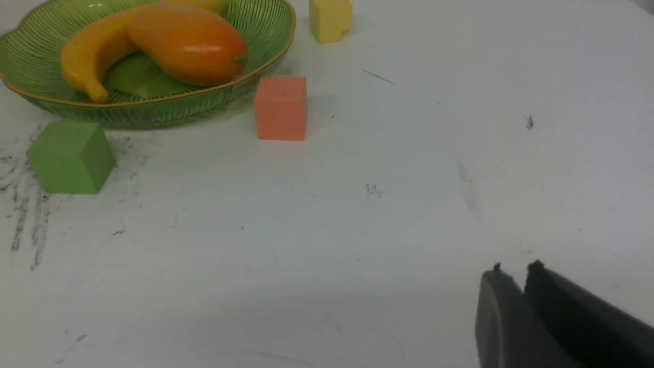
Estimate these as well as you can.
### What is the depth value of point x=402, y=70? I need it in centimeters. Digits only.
43.9

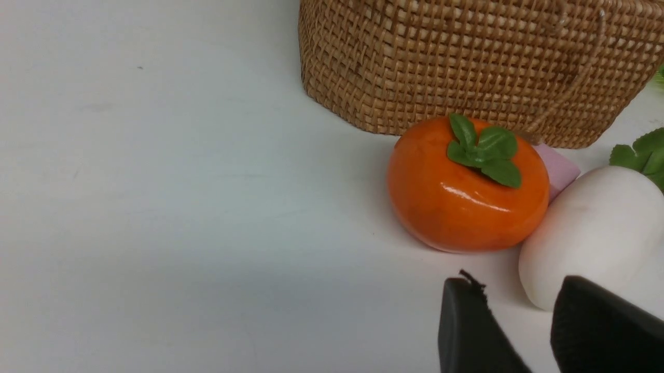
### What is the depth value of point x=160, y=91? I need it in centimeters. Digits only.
31.1

